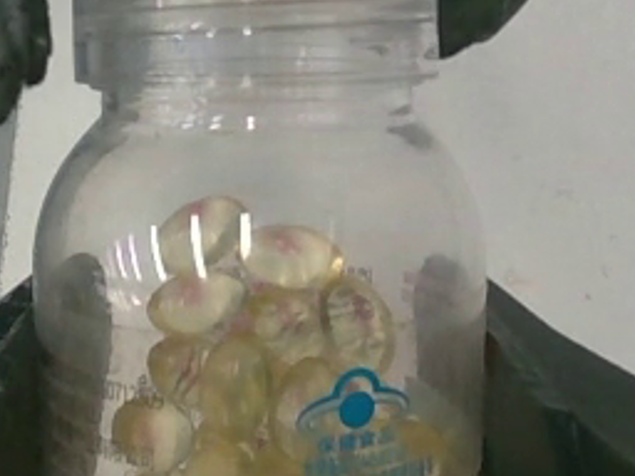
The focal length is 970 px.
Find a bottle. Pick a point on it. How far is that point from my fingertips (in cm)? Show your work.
Where the fingertips would meet: pixel (264, 275), depth ≈ 14.9 cm
Bottle: pixel (261, 264), depth ≈ 8.8 cm
Ahead = object depth - fingertip depth = 8.8 - 14.9 = -6.1 cm
Right of the fingertips ≈ 0.0 cm
Down from the fingertips ≈ -0.8 cm
Straight-line distance = sqrt(ahead^2 + right^2 + down^2) = sqrt((-6.1)^2 + 0.0^2 + (-0.8)^2) = 6.2 cm
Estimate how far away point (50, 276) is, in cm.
10.1
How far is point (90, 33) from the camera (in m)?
0.094
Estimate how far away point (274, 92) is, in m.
0.089
